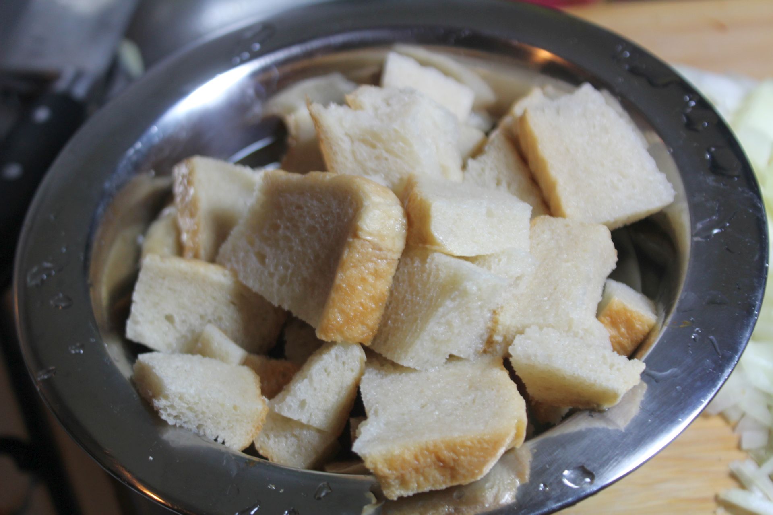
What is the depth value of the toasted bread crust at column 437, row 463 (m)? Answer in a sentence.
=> The depth of the toasted bread crust at column 437, row 463 is 0.219 metres.
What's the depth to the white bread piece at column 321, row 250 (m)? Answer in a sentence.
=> Judging by eye, the white bread piece at column 321, row 250 is 0.256 metres from the camera.
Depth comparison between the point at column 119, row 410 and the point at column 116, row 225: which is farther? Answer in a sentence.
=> Comparing the point at column 116, row 225 and the point at column 119, row 410, the more distant object is the point at column 116, row 225.
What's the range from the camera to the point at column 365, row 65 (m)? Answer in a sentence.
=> The point at column 365, row 65 has a depth from the camera of 0.333 metres.
